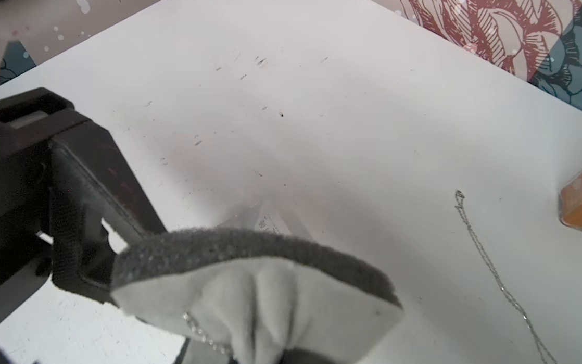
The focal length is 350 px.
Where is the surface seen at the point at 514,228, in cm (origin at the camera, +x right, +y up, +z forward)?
(21.7, -4.2, 37.2)

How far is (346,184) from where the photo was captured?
1.284 ft

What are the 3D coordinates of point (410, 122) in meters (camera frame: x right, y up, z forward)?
(0.141, 0.068, 0.437)

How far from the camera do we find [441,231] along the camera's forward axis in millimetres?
368

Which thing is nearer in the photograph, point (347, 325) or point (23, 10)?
point (23, 10)

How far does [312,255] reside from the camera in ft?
0.264

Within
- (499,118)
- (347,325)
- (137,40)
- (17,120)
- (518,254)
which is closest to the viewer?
(347,325)

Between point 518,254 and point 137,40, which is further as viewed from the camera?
point 137,40

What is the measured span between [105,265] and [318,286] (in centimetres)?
10.2

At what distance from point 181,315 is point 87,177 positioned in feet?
0.197

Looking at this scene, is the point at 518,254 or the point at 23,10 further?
the point at 518,254

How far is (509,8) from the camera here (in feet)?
1.539

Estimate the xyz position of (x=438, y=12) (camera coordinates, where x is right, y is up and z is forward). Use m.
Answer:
(0.214, 0.233, 0.530)

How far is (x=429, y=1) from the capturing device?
53.1 centimetres

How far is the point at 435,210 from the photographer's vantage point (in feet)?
1.243

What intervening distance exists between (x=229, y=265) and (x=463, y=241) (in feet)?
1.123

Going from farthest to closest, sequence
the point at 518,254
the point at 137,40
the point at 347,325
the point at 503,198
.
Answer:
the point at 137,40
the point at 503,198
the point at 518,254
the point at 347,325

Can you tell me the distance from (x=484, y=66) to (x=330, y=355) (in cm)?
50.2

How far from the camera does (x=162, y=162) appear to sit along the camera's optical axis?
1.315 ft

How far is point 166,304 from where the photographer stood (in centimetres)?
7.4

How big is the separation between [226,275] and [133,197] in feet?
0.192

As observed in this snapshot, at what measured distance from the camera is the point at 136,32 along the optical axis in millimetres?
521

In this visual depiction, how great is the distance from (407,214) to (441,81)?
0.644 ft
